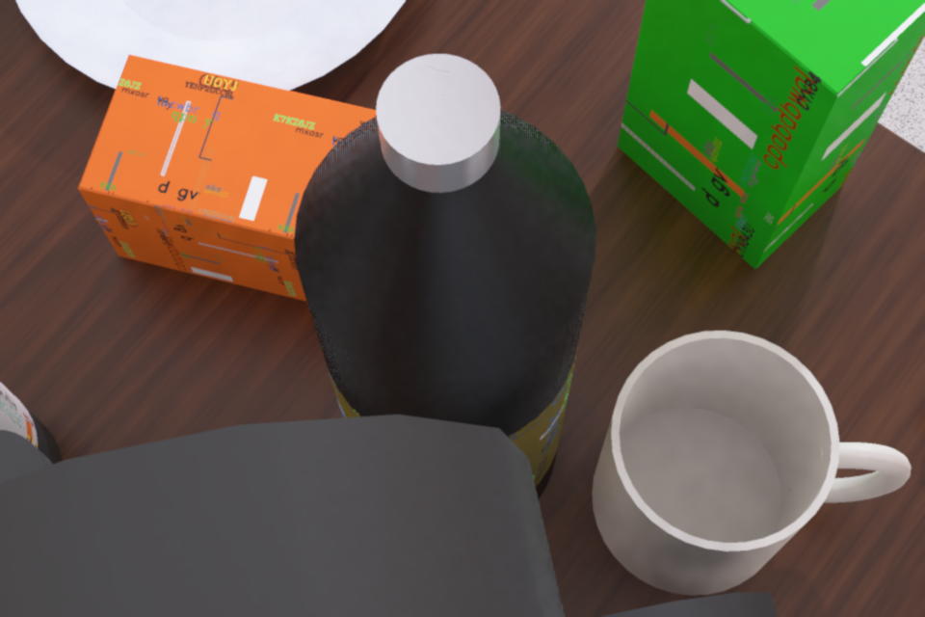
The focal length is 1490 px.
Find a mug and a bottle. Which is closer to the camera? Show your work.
Mug: pixel (723, 462), depth ≈ 64.2 cm
Bottle: pixel (449, 260), depth ≈ 38.8 cm
Comparison: 38.8 < 64.2
Answer: bottle
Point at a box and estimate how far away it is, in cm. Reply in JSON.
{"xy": [210, 172], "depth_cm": 61.3}
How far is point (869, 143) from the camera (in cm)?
69.8
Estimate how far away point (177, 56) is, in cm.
70.7
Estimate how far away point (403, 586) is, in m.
0.21
